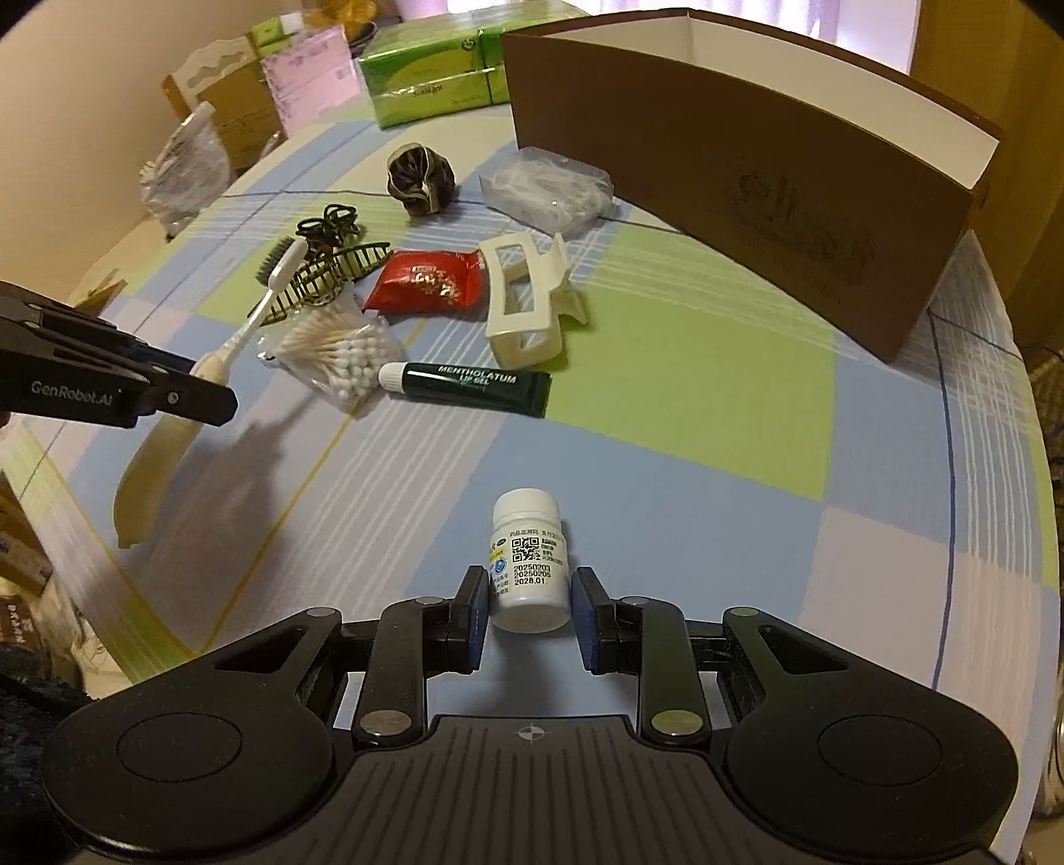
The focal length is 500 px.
With one ping from a sonar on the camera, would it pick up the echo off the green lip gel tube after the one off the small white pill bottle at (x=530, y=566)? yes
If the green lip gel tube gets picked up only if it is not farther from the camera than the small white pill bottle at (x=530, y=566), does the green lip gel tube get picked up? no
